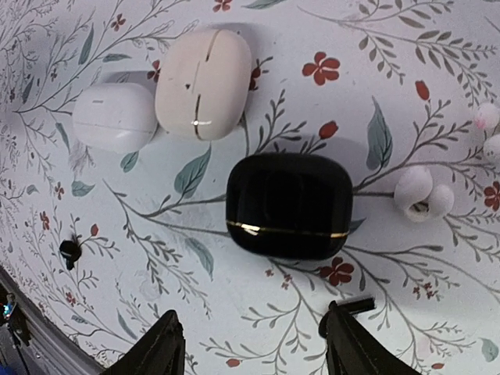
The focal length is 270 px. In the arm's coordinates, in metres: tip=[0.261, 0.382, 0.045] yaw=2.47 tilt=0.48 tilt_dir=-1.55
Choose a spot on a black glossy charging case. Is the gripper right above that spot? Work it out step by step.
Black glossy charging case: pixel (289, 201)
Where the gripper would land: (277, 283)
Gap right in the image ≈ 0.011 m
Gap up in the image ≈ 0.046 m
Image right, in the arm's axes = (cos(yaw), sin(yaw)) = (cos(2.47), sin(2.47)) = (-0.783, 0.622)
Image up, in the arm's axes = (-sin(yaw), cos(yaw)) = (-0.622, -0.783)
Move = gap right · image right + gap up · image up = 0.011 · (-0.783, 0.622) + 0.046 · (-0.622, -0.783) = (-0.037, -0.029) m
Target = tip + move = (0.261, 0.382) + (-0.037, -0.029) = (0.224, 0.353) m
Distance to move = √((-0.037)² + (-0.029)²) = 0.047 m
Lined up (within 0.02 m)? 0.047 ≥ 0.02, so no
